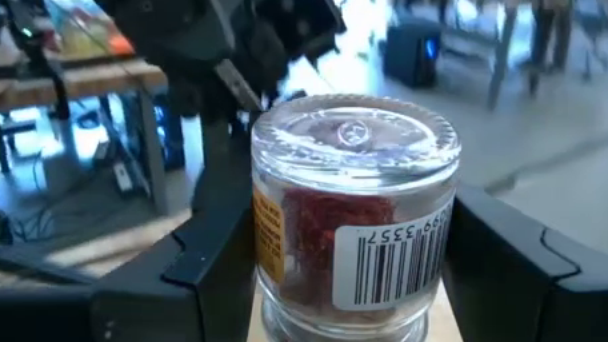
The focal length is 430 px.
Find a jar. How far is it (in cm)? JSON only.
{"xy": [356, 154], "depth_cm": 7.6}
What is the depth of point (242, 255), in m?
0.081
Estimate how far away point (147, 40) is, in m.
0.203
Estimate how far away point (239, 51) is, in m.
0.242
